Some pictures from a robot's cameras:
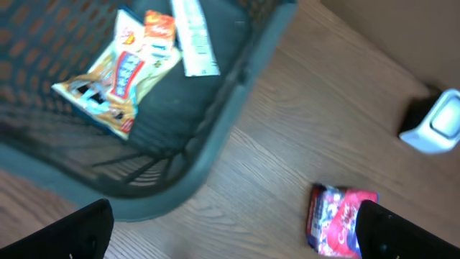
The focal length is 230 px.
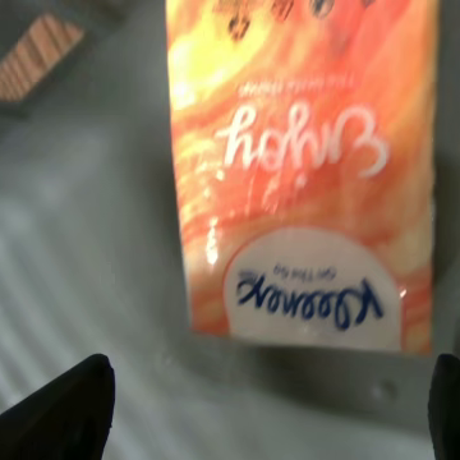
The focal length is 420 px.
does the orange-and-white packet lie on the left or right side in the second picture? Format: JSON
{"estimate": "right"}
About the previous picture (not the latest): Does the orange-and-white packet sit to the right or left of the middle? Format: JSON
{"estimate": "left"}
